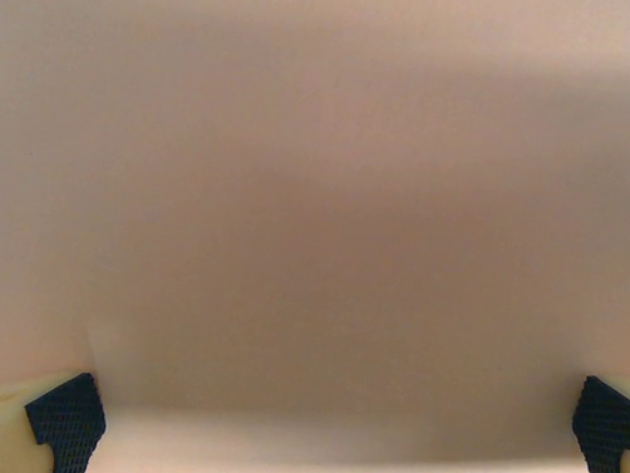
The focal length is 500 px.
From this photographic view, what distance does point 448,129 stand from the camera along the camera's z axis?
8.1 centimetres

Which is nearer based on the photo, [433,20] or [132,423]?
[433,20]

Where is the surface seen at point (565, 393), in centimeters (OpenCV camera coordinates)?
(4.8, 3.0, 9.3)

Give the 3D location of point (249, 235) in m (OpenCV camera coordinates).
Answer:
(-0.011, 0.000, 0.086)

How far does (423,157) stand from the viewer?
0.082 meters

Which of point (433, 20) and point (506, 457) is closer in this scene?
point (433, 20)

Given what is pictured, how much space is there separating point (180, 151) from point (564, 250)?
0.069 m

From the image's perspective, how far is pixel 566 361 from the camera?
91 mm

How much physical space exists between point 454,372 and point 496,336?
0.033 feet

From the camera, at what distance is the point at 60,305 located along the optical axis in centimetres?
9.1

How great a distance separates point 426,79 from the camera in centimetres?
7.9

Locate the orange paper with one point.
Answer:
[341,162]

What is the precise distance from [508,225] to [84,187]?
7.3cm

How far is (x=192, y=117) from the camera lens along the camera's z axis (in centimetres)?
8.1

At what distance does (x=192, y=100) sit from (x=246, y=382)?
52 millimetres

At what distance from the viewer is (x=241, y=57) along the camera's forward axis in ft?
0.259

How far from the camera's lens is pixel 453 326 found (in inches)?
3.54
